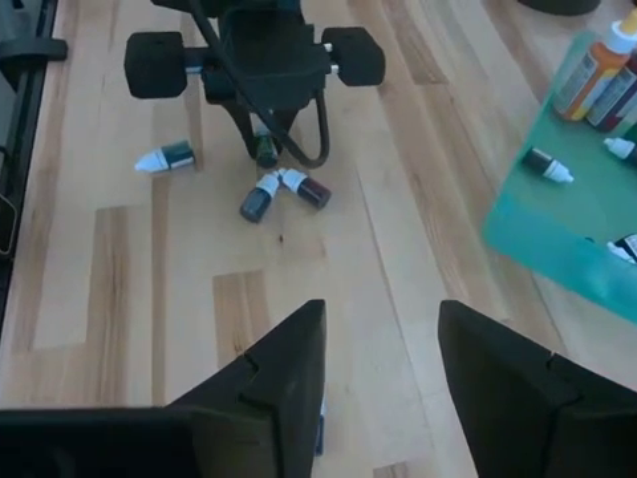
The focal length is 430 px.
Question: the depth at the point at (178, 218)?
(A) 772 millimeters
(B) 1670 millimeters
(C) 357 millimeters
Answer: C

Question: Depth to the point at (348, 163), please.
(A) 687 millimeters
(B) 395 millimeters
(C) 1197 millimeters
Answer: B

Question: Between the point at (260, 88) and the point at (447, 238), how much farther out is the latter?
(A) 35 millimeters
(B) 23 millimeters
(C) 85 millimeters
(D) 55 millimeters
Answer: C

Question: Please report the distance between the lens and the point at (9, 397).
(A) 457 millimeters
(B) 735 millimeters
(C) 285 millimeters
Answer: C

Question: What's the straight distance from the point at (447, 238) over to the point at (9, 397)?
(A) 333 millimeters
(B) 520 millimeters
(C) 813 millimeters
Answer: A

